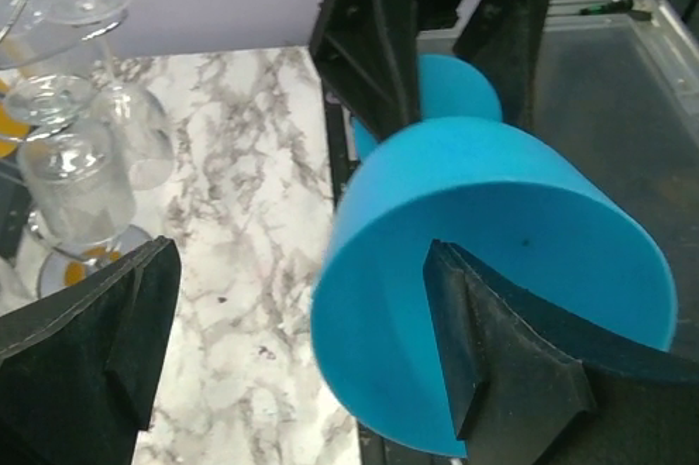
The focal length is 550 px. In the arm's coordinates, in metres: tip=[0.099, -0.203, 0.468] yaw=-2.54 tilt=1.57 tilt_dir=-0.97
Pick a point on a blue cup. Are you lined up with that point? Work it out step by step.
Blue cup: at (539, 231)
Spot straight below the gripper: below the picture
Gap right in the picture ≈ 0.072 m
Gap up in the picture ≈ 0.017 m
Picture right, in the arm's axes = (cos(yaw), sin(yaw)) = (cos(-2.54), sin(-2.54)) = (-0.824, -0.566)
Picture up, in the arm's axes = (-sin(yaw), cos(yaw)) = (0.566, -0.824)
Move = gap right × picture right + gap up × picture up = 0.072 × (-0.824, -0.566) + 0.017 × (0.566, -0.824) = (-0.050, -0.055) m
Target = tip + move = (0.099, -0.203) + (-0.050, -0.055) = (0.049, -0.258) m
Length of the move = √((-0.050)² + (-0.055)²) = 0.074 m
Lined up (within 0.02 m)? 0.074 ≥ 0.02, so no
